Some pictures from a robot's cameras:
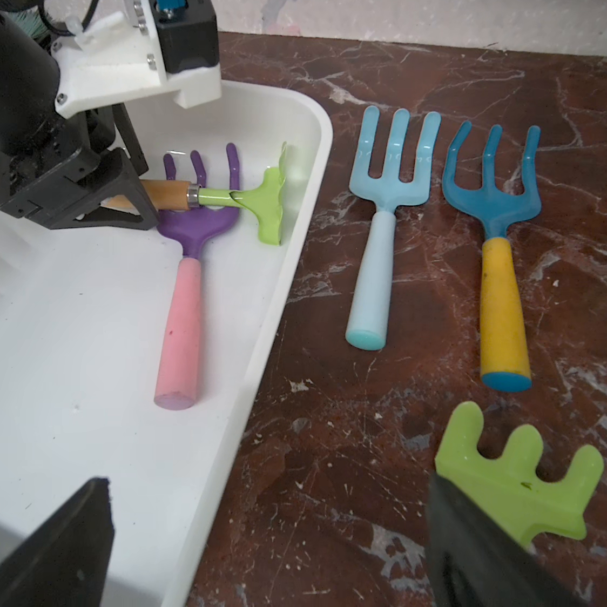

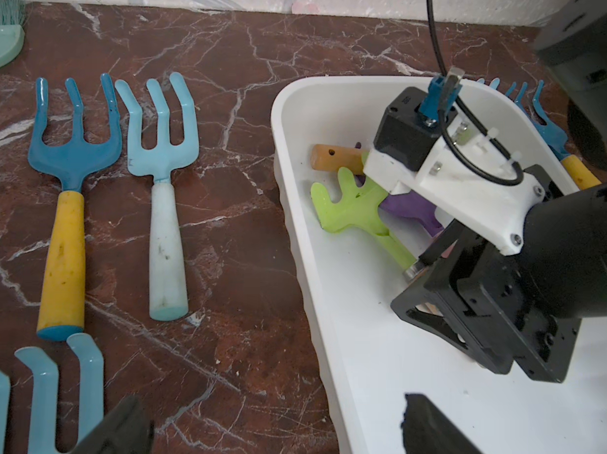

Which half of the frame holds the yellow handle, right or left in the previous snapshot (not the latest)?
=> Right.
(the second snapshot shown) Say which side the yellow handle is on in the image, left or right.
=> Left.
